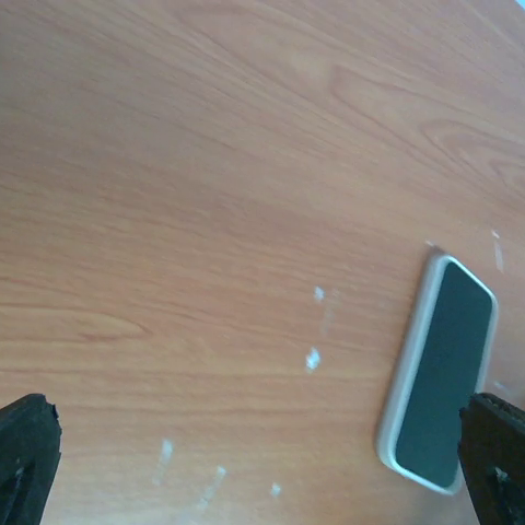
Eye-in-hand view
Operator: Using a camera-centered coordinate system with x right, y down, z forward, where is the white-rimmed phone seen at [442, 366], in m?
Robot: (0.129, 0.070, 0.288)
